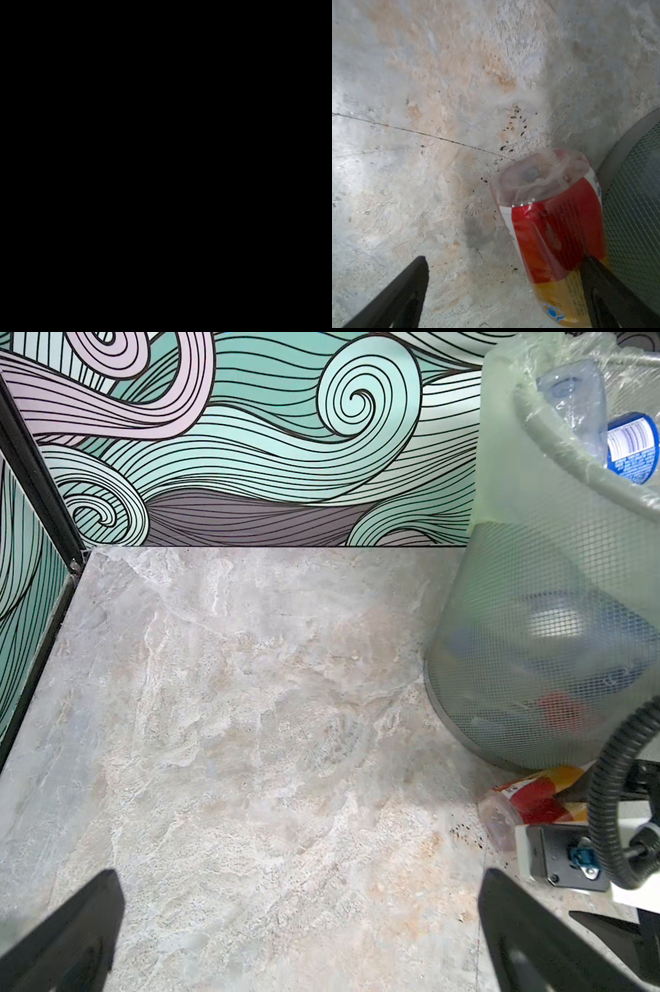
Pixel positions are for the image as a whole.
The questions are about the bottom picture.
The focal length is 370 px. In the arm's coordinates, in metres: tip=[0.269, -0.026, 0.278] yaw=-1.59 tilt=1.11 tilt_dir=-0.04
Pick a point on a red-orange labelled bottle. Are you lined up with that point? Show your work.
Red-orange labelled bottle: at (534, 798)
Where the gripper would land if lowered straight down: (291, 934)
Offset right in the picture ≈ 0.218 m
Offset up in the picture ≈ 0.092 m
Picture right, in the arm's axes = (cos(yaw), sin(yaw)) = (cos(-1.59), sin(-1.59)) = (-0.019, -1.000)
Picture up, in the arm's axes = (-sin(yaw), cos(yaw)) = (1.000, -0.019)
Move = offset right × picture right + offset up × picture up = 0.218 × (-0.019, -1.000) + 0.092 × (1.000, -0.019) = (0.088, -0.220) m
New position = tip + move = (0.269, -0.026) + (0.088, -0.220) = (0.357, -0.246) m
Length of the move = √(0.088² + (-0.220)²) = 0.237 m
Lined up (within 0.02 m)? 0.237 ≥ 0.02, so no
